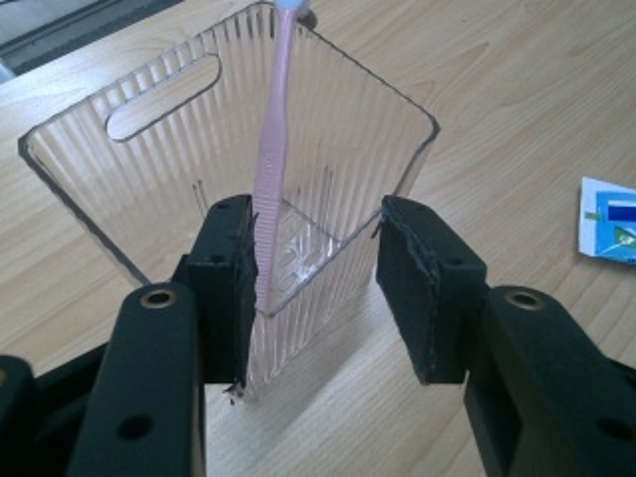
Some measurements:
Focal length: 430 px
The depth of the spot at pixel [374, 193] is 19.8 cm.
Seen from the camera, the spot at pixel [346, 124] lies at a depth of 18.4 cm.
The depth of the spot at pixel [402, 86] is 32.5 cm.
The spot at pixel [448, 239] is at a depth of 8.9 cm.
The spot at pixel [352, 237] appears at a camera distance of 14.9 cm.
